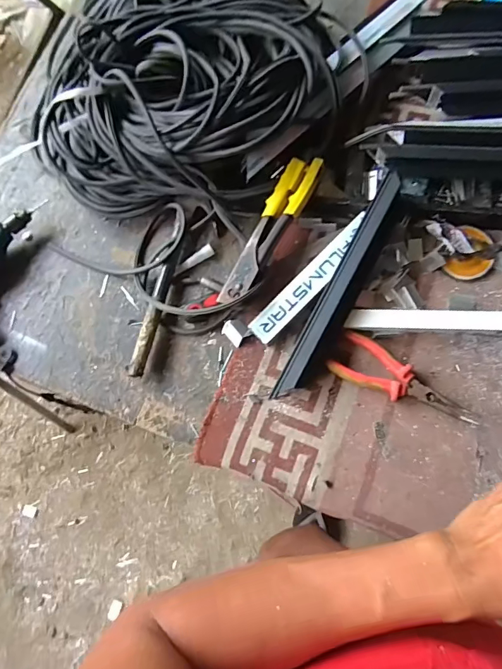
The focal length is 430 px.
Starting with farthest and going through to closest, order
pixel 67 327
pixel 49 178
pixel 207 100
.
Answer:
pixel 49 178 → pixel 67 327 → pixel 207 100

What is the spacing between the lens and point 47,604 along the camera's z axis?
46.50 inches

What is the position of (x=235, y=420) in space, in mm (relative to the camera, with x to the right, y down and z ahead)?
(-22, 121, 606)

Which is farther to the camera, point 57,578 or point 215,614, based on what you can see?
point 57,578

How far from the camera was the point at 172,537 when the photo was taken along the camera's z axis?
3.969 feet

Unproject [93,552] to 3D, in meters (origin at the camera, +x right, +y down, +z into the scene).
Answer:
(-0.449, 0.620, 1.226)

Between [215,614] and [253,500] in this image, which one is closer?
[215,614]

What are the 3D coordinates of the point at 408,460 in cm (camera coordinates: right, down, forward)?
(20.5, 16.4, 56.2)

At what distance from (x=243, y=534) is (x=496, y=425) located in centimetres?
83.9

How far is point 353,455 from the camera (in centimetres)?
57.3

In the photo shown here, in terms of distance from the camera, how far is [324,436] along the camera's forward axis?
0.587 meters

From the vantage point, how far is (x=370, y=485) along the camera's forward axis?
557 mm

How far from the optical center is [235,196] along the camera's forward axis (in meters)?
0.655

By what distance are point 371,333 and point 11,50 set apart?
1.910m

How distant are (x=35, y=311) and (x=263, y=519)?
0.844m

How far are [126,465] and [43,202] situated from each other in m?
0.819

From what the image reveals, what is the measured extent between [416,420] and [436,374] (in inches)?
2.76

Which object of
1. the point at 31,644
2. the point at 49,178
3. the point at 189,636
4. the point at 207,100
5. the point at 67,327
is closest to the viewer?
the point at 189,636

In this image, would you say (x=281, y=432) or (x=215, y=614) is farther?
(x=281, y=432)

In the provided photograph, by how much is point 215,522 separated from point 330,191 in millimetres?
954

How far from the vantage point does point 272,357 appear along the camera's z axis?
0.627 meters

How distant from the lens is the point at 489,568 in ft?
0.938

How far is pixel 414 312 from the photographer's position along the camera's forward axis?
0.599 meters
